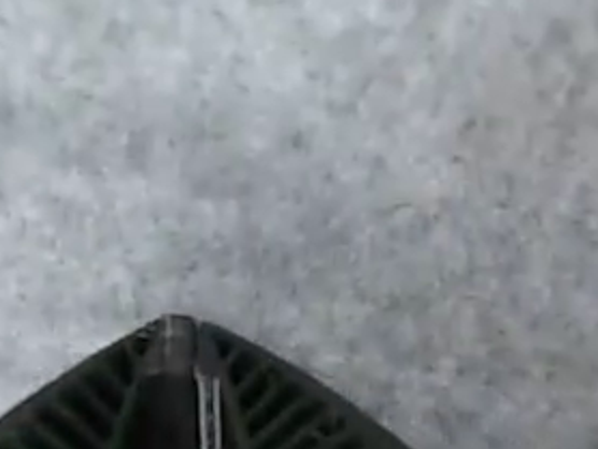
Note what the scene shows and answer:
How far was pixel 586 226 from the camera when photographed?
0.13 metres

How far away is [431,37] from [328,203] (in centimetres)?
2.4

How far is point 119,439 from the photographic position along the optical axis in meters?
0.10

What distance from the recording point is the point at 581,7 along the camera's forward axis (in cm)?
12.3

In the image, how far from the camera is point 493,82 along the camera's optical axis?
4.86 inches

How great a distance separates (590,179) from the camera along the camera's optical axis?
128 mm

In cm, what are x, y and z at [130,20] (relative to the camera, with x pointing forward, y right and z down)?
(11.6, -2.0, -2.5)

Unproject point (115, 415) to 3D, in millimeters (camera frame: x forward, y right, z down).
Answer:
(109, -20, 21)

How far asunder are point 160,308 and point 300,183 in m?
0.02

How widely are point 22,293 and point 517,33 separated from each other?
7.0cm

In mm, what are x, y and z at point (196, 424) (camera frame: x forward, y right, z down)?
(118, -12, 24)

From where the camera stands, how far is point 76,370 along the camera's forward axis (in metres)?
0.11

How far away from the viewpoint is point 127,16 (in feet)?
0.38

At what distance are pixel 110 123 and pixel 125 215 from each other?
1.2cm

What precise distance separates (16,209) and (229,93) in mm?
30

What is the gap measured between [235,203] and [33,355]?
32mm

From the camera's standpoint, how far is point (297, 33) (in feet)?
0.39

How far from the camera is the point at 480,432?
0.13m
